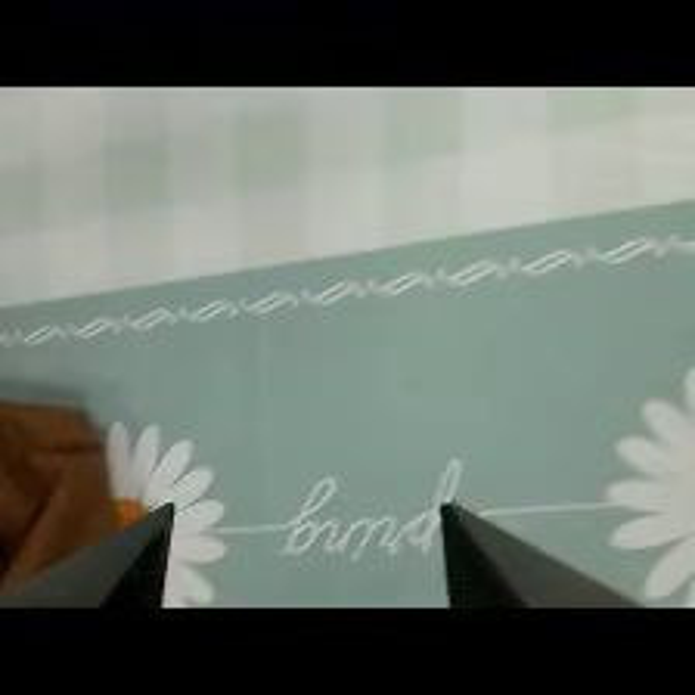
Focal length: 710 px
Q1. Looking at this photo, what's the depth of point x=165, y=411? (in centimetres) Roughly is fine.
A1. 41 centimetres.

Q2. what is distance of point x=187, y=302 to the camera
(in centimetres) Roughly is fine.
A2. 40 centimetres.

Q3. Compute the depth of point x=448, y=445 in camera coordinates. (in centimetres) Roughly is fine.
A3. 36 centimetres.

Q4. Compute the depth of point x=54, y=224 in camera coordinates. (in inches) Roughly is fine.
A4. 17 inches.

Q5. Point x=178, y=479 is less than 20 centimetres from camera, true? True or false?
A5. False.

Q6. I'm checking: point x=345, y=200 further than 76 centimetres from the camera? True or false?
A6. False.

